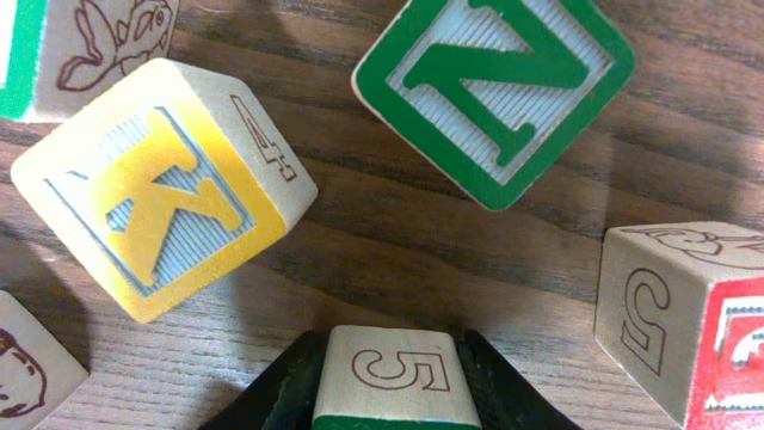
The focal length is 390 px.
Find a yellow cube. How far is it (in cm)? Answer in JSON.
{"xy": [165, 183], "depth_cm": 5.6}
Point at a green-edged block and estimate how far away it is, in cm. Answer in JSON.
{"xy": [490, 77], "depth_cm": 5.3}
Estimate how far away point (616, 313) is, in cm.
8.7
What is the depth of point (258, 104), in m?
0.078
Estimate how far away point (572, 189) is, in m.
0.088
